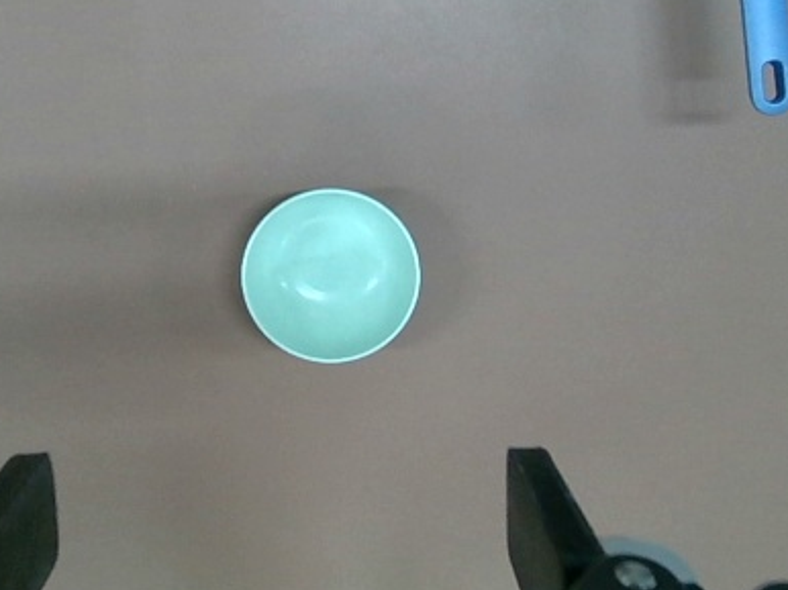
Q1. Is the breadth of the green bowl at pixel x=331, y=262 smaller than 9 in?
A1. Yes

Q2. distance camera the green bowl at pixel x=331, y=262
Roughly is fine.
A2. Close to 64 cm.

